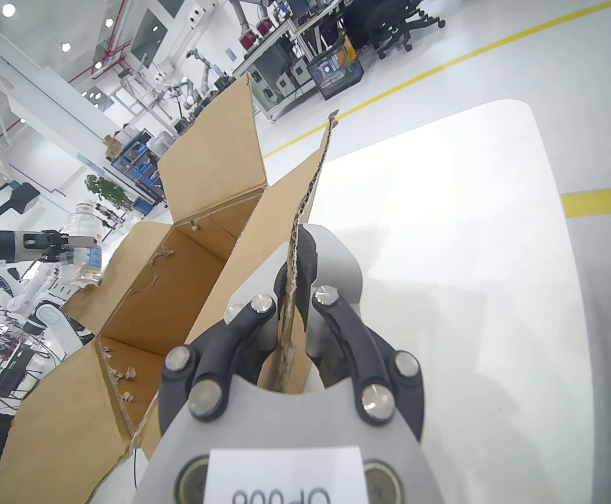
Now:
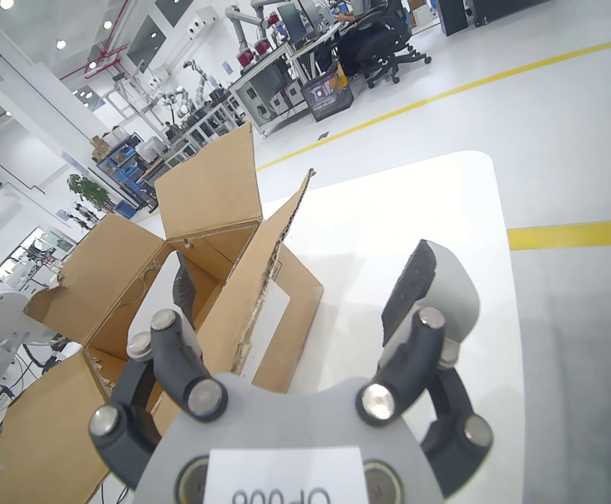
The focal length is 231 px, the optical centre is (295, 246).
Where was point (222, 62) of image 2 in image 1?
[225, 49]
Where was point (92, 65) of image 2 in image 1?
[98, 65]
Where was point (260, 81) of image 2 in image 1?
[265, 63]
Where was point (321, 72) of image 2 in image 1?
[328, 46]
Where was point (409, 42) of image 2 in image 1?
[420, 6]
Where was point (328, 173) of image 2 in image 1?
[341, 153]
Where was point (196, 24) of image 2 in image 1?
[196, 12]
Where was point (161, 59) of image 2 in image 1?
[164, 53]
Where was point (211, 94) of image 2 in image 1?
[216, 83]
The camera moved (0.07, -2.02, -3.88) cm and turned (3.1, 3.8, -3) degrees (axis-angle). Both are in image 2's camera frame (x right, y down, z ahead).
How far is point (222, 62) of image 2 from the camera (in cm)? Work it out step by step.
In image 1: (225, 49)
Lens distortion: too large to triangulate
Depth ≈ 512.5 cm
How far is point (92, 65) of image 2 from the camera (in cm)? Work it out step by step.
In image 1: (98, 65)
Lens distortion: too large to triangulate
Depth ≈ 502.7 cm
